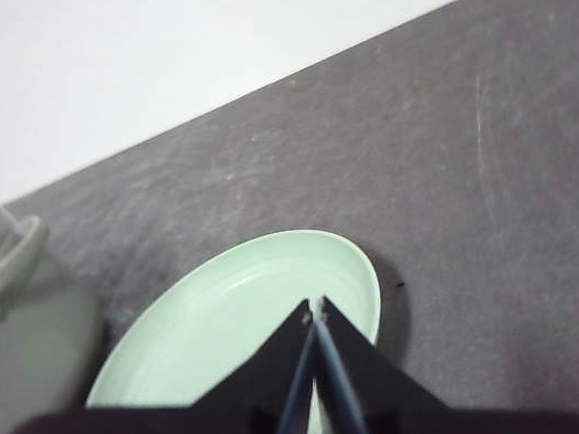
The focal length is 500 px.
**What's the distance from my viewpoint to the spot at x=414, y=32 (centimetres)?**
67.1cm

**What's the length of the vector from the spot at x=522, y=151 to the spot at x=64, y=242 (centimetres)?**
56.1cm

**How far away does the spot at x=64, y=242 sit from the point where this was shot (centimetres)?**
66.6cm

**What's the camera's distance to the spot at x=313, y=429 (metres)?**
0.220m

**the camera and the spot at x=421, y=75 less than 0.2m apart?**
no

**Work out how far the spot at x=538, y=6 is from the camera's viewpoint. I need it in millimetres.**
543mm

